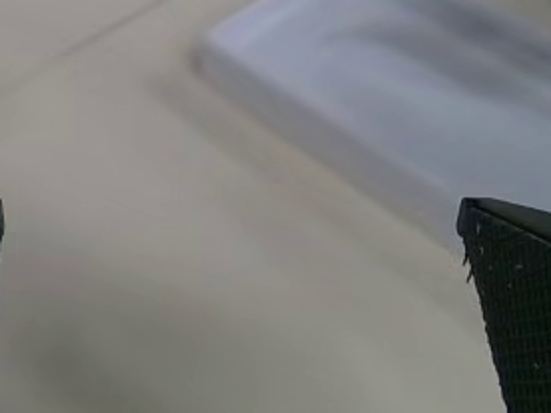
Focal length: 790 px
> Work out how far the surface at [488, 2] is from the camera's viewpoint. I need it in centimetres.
32.0 centimetres
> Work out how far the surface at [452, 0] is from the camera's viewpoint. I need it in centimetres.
31.8 centimetres
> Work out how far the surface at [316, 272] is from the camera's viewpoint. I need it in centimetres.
22.7 centimetres
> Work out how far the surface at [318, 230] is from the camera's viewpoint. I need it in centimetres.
23.7 centimetres
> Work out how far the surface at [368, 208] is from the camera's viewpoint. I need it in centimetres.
24.5 centimetres
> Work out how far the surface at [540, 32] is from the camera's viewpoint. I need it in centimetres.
30.9 centimetres
